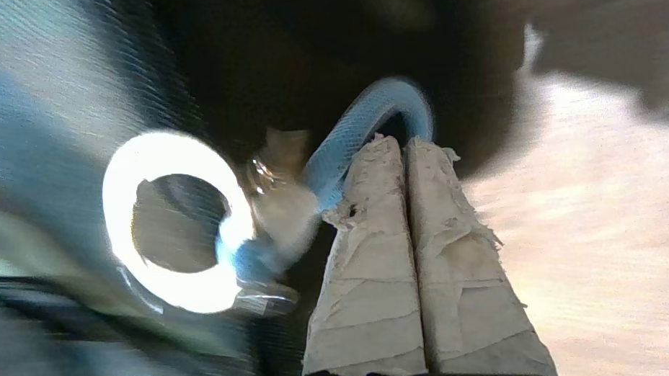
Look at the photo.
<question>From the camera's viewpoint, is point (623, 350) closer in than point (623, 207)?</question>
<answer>no</answer>
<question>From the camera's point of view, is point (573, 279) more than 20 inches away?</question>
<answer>no</answer>
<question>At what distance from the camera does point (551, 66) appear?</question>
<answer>8.5 inches</answer>
